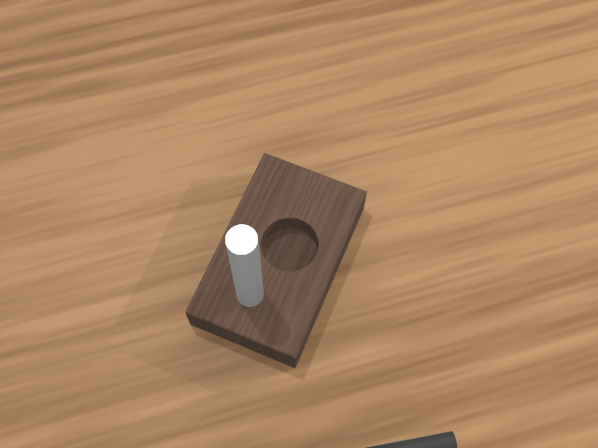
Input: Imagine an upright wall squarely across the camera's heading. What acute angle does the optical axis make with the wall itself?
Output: ~23 deg
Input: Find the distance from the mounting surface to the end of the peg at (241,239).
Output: ~51mm
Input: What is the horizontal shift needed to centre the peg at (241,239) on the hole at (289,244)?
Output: ~23mm
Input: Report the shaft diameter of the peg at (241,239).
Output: ~9mm
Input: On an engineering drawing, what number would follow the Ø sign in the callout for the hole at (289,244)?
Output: ~21mm
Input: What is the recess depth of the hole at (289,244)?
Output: ~10mm
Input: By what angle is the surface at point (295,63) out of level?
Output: ~0 deg
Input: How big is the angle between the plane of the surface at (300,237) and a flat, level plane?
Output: ~1 deg
